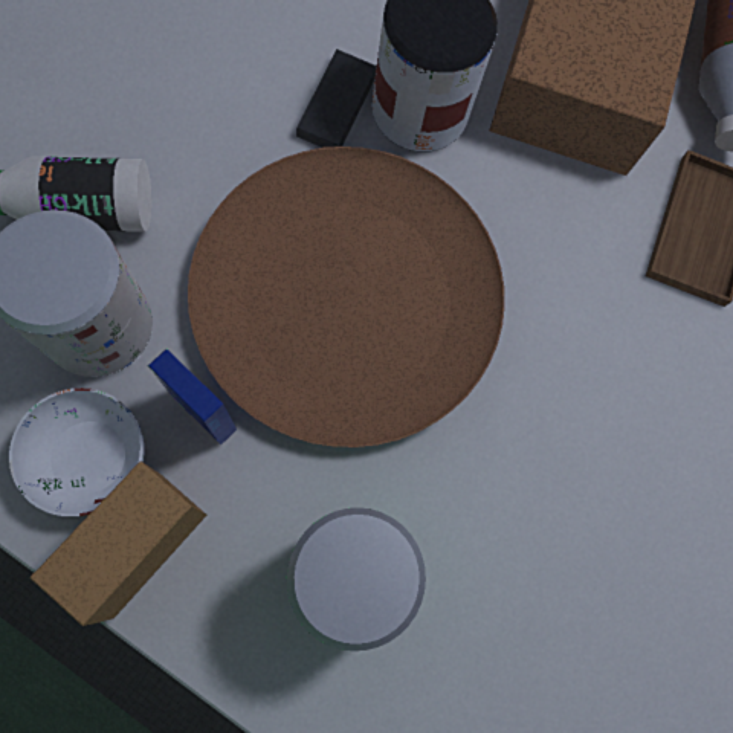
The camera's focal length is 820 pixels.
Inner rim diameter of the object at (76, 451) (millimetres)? 77
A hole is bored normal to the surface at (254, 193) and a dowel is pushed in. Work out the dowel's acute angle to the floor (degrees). 60
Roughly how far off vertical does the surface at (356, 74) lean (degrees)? 90
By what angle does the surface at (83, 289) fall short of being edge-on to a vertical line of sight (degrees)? 90
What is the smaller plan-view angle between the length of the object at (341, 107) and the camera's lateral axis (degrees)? 67
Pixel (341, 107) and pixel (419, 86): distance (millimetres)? 91
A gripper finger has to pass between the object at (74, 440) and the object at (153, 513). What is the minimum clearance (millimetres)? 4
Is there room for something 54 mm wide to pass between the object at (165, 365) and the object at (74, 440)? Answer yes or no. No.
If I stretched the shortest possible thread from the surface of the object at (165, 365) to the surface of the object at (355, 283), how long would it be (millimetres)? 11
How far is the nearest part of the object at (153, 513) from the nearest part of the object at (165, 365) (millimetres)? 39
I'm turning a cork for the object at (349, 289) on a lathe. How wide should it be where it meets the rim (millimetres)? 216
